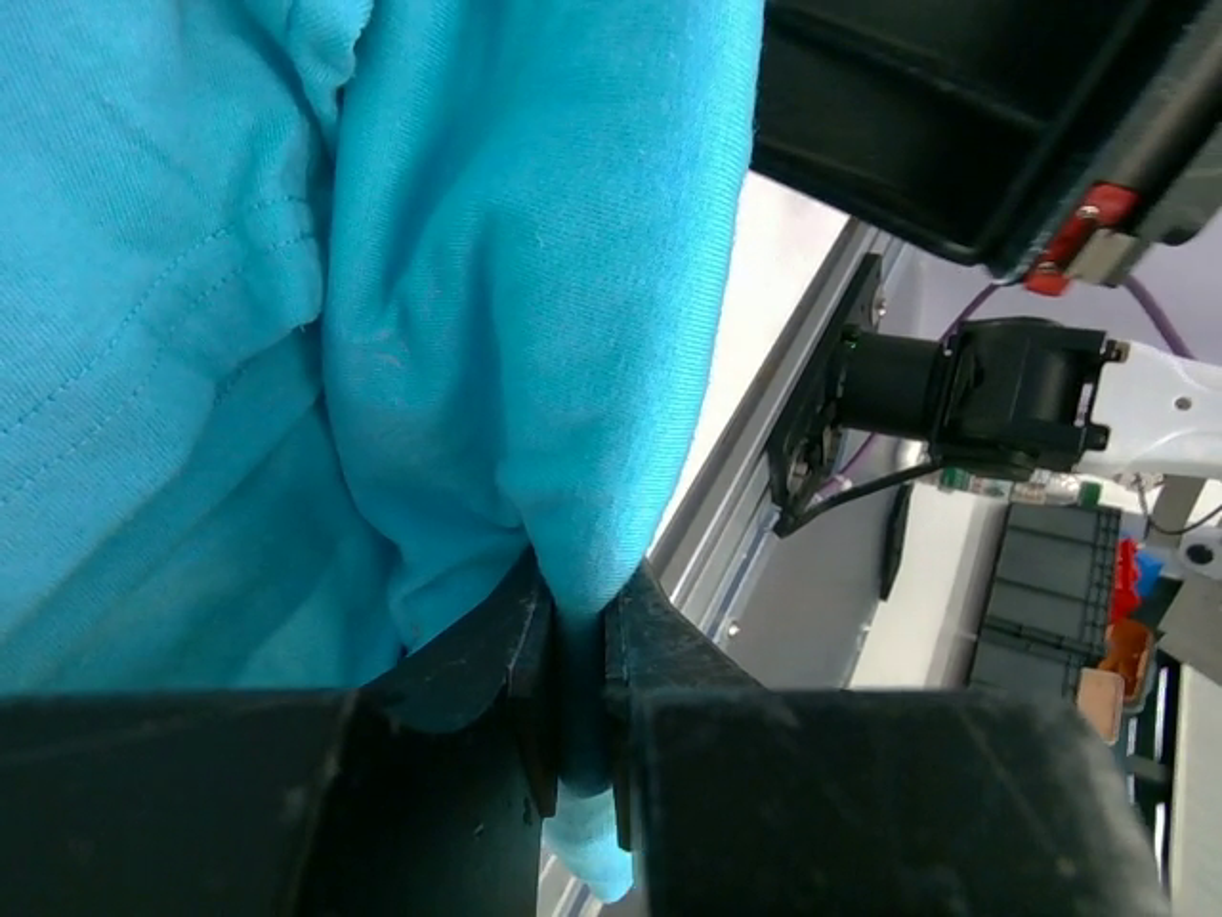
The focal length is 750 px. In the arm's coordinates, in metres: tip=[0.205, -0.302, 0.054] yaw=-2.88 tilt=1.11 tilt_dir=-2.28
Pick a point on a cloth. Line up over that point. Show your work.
Cloth: at (363, 272)
Where the gripper would land: (436, 509)
Error right in the picture ≈ -0.026 m
Error up in the picture ≈ 0.056 m
Picture right, in the arm's axes = (cos(yaw), sin(yaw)) = (cos(-2.88), sin(-2.88)) = (-0.966, -0.259)
Picture up, in the arm's axes = (-sin(yaw), cos(yaw)) = (0.259, -0.966)
Move = error right · picture right + error up · picture up = -0.026 · (-0.966, -0.259) + 0.056 · (0.259, -0.966) = (0.040, -0.047) m
New position = tip + move = (0.205, -0.302) + (0.040, -0.047) = (0.245, -0.349) m
Length of the move = √(0.040² + (-0.047)²) = 0.062 m
Lined up already (within 0.02 m)? 0.062 ≥ 0.02, so no
